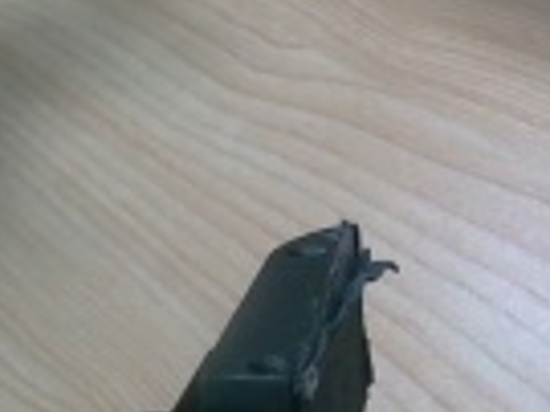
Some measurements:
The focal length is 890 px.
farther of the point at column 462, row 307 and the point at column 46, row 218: The point at column 46, row 218.
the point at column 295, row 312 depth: 8.3 centimeters.
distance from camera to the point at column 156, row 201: 25.6 centimeters.
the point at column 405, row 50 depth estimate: 24.0 centimeters.
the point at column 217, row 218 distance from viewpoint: 24.0 centimeters.
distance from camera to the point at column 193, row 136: 26.5 centimeters.
